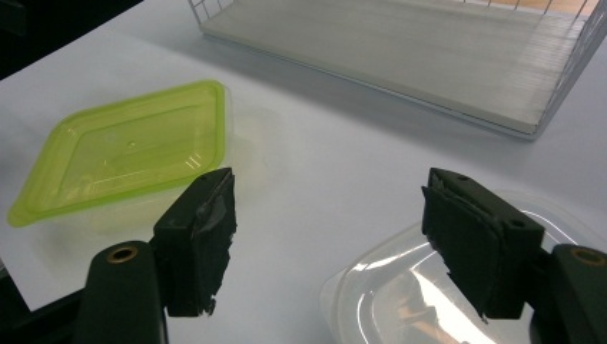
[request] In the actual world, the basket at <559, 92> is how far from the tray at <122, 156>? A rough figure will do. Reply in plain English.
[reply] The distance separating the basket at <559, 92> and the tray at <122, 156> is roughly 35 cm.
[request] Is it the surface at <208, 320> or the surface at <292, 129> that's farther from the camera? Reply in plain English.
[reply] Of the surface at <208, 320> and the surface at <292, 129>, the one sitting further away is the surface at <292, 129>.
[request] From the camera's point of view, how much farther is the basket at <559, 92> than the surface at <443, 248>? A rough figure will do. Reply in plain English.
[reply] Behind the surface at <443, 248>, at a greater camera distance, sits the basket at <559, 92>, by 12 cm.
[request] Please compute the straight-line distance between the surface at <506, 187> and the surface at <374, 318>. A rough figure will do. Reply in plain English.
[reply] The actual distance between the surface at <506, 187> and the surface at <374, 318> is close to 13 cm.
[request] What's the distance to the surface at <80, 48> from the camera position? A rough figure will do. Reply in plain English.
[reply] In this image, the depth of the surface at <80, 48> is roughly 46 cm.
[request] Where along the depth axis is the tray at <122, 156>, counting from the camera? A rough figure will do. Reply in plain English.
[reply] From the look of it, the tray at <122, 156> is 28 cm from the camera.
